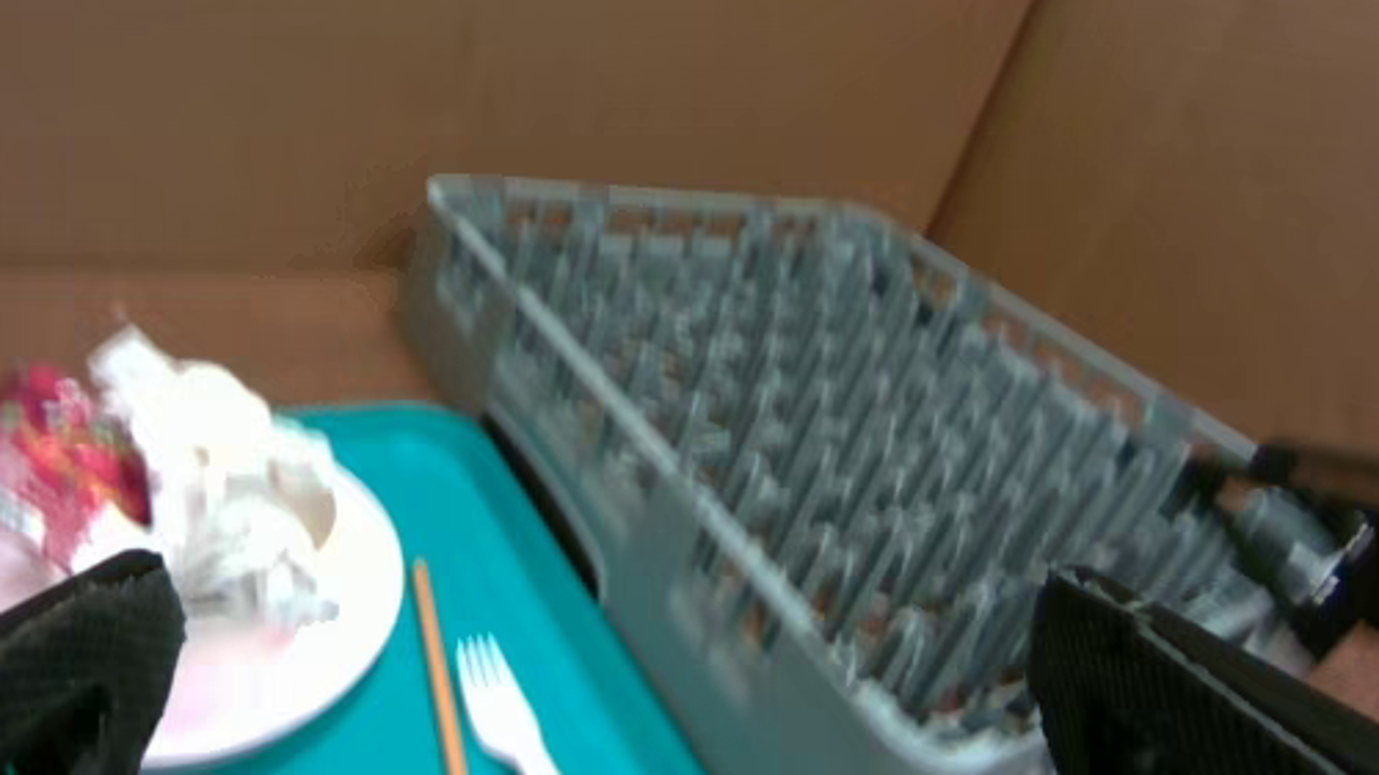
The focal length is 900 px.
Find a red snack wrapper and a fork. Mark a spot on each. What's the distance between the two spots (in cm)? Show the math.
Red snack wrapper: pixel (48, 470), depth ≈ 34.0 cm
Fork: pixel (503, 721), depth ≈ 37.4 cm
Difference in the image plane ≈ 20.4 cm
Depth difference = 37.4 − 34.0 = 3.4 cm
Straight-line distance = √(difference in the image plane² + depth difference²) = √(20.4² + 3.4²) = 20.7 cm
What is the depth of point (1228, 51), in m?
0.83
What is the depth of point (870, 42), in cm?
88.2
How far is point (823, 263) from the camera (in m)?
0.87
